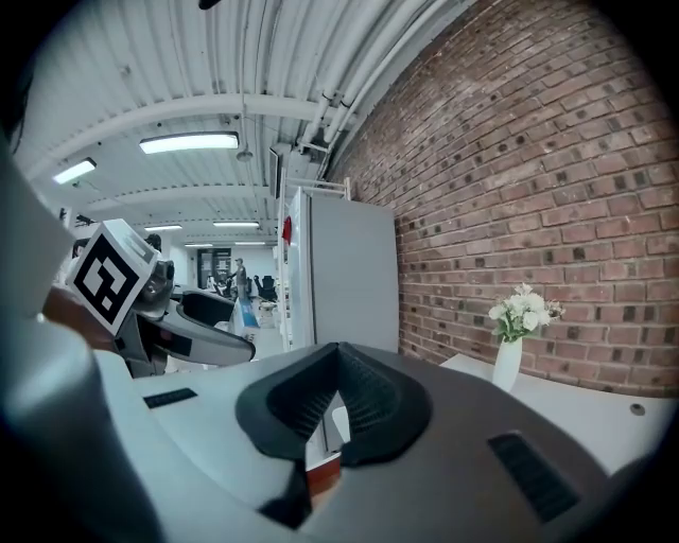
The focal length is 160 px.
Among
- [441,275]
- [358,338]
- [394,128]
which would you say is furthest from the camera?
[394,128]

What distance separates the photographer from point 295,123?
1.55 meters

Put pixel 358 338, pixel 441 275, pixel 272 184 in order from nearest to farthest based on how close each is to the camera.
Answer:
1. pixel 441 275
2. pixel 358 338
3. pixel 272 184

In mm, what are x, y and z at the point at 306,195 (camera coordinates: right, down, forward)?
(-151, -326, 678)

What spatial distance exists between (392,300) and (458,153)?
0.82m

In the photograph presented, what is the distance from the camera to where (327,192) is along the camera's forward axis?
1384 millimetres

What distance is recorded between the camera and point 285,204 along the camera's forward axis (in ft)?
4.00

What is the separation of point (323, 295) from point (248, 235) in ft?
13.70

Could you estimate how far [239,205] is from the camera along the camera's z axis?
3334mm

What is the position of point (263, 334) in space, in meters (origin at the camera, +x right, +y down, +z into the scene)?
(-1.536, 1.343, 2.943)

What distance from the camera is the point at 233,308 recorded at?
194 mm

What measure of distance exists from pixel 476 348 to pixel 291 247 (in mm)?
1010

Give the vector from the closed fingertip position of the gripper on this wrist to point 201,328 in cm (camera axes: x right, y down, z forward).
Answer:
(-11.2, -0.2, 0.2)

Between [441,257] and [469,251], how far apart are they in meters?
0.14

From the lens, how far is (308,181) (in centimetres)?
127.7

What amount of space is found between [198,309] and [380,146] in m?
1.42

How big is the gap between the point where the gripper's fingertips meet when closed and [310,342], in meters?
0.63

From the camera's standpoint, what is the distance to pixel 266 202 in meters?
3.41

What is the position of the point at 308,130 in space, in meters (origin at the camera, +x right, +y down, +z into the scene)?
(-0.338, -1.474, 1.402)

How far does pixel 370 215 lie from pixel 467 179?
0.49m

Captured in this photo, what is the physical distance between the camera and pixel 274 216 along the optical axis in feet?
13.40

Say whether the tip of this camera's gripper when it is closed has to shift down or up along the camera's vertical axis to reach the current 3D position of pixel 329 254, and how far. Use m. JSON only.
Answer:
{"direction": "up", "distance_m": 0.117}

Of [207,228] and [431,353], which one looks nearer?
[431,353]

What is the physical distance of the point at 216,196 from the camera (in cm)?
266.1

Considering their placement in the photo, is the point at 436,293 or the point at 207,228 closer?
the point at 436,293

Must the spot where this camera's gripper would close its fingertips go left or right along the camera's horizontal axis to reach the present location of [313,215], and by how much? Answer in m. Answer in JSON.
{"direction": "left", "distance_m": 0.110}

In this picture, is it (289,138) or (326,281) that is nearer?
(326,281)
